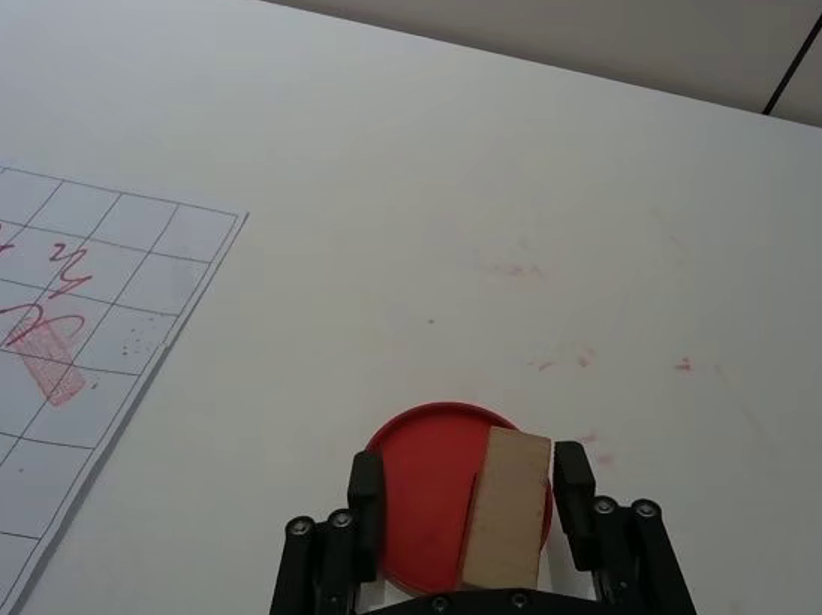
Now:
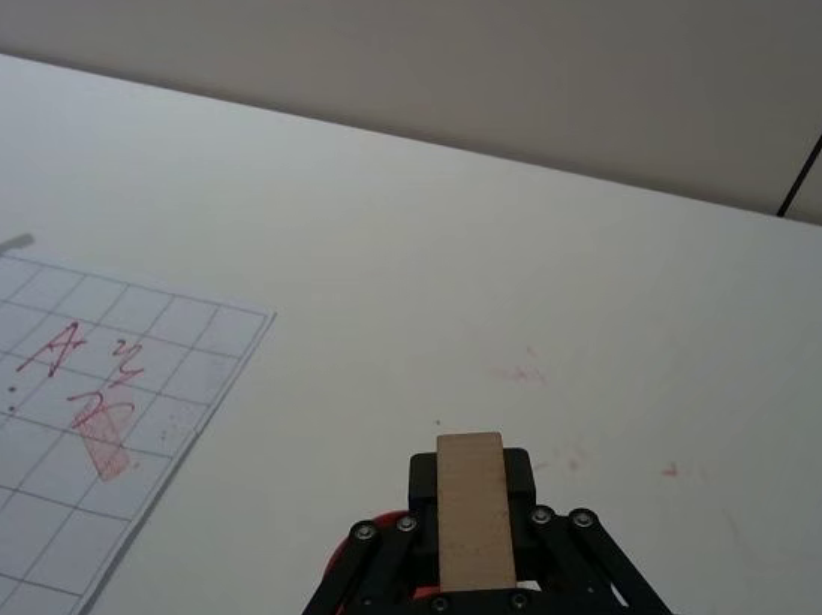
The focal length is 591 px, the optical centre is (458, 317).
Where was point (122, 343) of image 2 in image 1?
[60, 247]
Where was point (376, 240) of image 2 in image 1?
[352, 134]
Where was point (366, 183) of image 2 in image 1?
[333, 73]
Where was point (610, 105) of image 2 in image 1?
out of view
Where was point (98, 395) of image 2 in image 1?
[36, 307]
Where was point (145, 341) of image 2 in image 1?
[90, 245]
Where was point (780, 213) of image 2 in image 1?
[766, 111]
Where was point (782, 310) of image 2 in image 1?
[783, 209]
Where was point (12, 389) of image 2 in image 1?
out of view
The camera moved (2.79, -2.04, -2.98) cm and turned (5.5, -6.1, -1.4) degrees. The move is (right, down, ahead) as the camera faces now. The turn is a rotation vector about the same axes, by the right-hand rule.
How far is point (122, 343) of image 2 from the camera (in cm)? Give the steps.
In image 1: (60, 247)
Lens distortion: small
Corrected for the turn = (60, 247) rotated by (-5.5, 6.1, 1.4) degrees = (149, 298)
Shift in y = 298 - 343 = -45 px
Pixels from centre = 298 - 317 = -19 px
Depth = (focal length * move down - pixels from centre * move ahead) / shift = (591 * (-2.04) - (-19) * (-2.98)) / (-45) = (-1205.64 - 56.62) / (-45) = -1262.26 / (-45) = 28.1 cm
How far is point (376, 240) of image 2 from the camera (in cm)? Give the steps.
In image 1: (352, 134)
Lens distortion: small
Corrected for the turn = (352, 134) rotated by (-5.5, 6.1, 1.4) degrees = (421, 195)
Shift in x = 421 - 376 = 45 px
Pixels from centre = 421 - 458 = -37 px
Depth = (focal length * move right - pixels from centre * move ahead) / shift = (591 * 2.79 - (-37) * (-2.98)) / 45 = (1648.89 - 110.26) / 45 = 1538.63 / 45 = 34.2 cm
